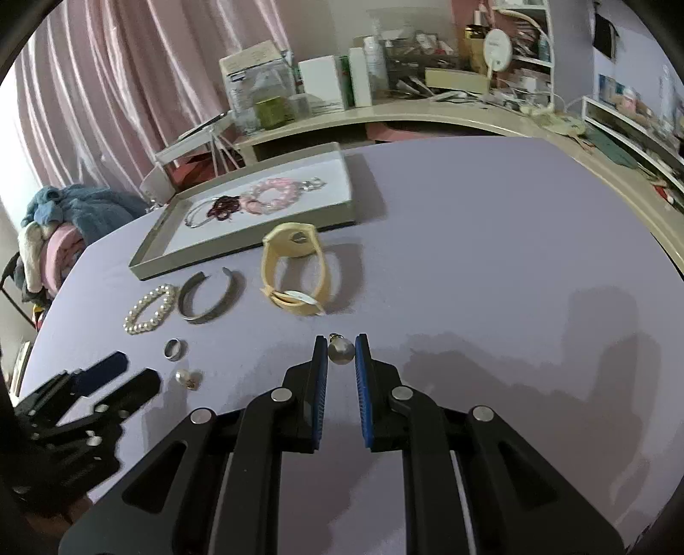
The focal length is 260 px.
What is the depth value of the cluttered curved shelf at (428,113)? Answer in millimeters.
548
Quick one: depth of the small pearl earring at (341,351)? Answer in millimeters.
120
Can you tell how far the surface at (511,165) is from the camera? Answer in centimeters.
29
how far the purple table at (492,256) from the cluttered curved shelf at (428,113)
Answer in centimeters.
54
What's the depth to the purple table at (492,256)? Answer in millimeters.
196
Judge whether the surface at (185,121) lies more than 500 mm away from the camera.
yes
